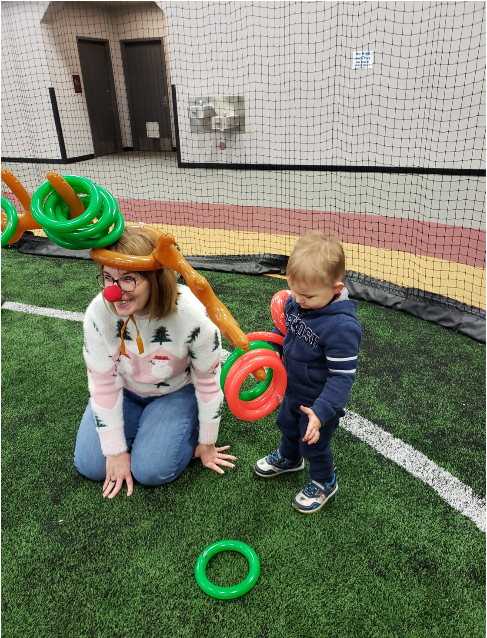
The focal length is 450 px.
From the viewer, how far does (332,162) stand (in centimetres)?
853

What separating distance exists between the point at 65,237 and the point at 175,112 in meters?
8.82

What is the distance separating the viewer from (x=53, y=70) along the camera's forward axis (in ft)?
33.3

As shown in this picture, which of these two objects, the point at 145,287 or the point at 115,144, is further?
the point at 115,144

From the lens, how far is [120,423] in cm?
217

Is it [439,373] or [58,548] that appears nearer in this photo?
[58,548]

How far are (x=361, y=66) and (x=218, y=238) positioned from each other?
4395 mm

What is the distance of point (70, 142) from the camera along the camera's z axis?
10.9 m

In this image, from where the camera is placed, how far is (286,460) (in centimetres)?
226

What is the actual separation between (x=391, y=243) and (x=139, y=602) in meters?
4.95

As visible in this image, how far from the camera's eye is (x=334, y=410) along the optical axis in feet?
5.51

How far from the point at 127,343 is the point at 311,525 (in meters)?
1.19

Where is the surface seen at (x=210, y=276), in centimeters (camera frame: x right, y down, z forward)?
(-35, -45, 473)

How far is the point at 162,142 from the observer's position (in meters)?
12.8

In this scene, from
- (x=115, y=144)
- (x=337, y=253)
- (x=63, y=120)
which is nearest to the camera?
(x=337, y=253)

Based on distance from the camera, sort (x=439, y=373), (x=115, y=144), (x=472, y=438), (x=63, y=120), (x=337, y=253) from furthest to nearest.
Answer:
(x=115, y=144) → (x=63, y=120) → (x=439, y=373) → (x=472, y=438) → (x=337, y=253)

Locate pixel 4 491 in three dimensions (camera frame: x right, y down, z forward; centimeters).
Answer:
(-120, 86, 224)

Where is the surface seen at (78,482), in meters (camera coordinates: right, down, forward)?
(-0.84, 0.83, 2.28)

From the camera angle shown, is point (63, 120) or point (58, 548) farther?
point (63, 120)

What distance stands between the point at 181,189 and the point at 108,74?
6.38 m

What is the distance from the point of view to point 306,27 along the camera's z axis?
7.76 metres

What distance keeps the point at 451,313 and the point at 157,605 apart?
9.72 ft

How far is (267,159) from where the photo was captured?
9.20m
